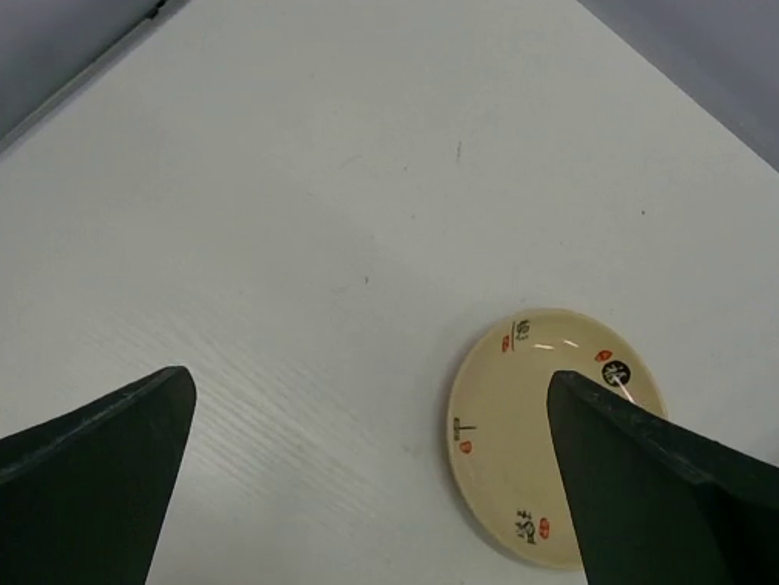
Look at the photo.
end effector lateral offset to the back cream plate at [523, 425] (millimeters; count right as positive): +84
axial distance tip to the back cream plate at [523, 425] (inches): 3.8
